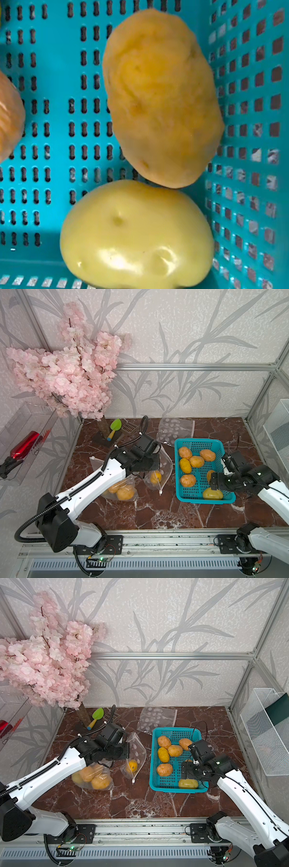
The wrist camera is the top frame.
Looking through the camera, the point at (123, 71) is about 173 mm away.
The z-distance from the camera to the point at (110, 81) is 182 mm.
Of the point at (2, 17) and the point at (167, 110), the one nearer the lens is the point at (167, 110).
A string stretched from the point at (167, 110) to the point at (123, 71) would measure 29 mm.
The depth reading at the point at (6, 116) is 198 mm.
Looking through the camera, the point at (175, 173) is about 179 mm away.
